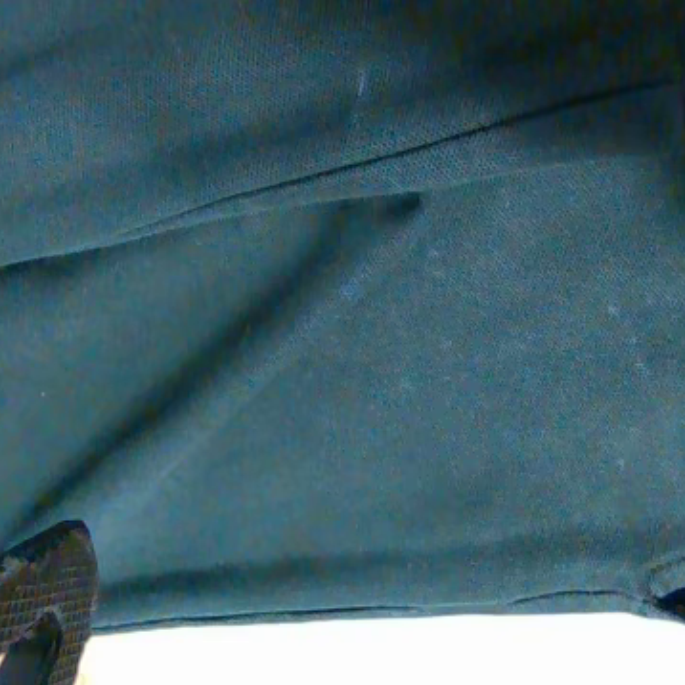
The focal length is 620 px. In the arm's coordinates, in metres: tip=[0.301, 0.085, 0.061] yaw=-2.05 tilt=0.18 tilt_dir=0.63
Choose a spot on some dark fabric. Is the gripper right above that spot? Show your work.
Dark fabric: at (328, 289)
Where the gripper would land: (441, 378)
Offset right in the image ~ -0.030 m
Offset up in the image ~ 0.023 m
Image right, in the arm's axes = (cos(yaw), sin(yaw)) = (cos(-2.05), sin(-2.05)) = (-0.461, -0.887)
Image up, in the arm's axes = (-sin(yaw), cos(yaw)) = (0.887, -0.461)
Move = offset right * image right + offset up * image up = -0.030 * (-0.461, -0.887) + 0.023 * (0.887, -0.461) = (0.034, 0.016) m
Target = tip + move = (0.301, 0.085) + (0.034, 0.016) = (0.335, 0.101) m
Distance to move = sqrt(0.034**2 + 0.016**2) = 0.038 m
Lined up (within 0.02 m)? 0.038 >= 0.02, so no
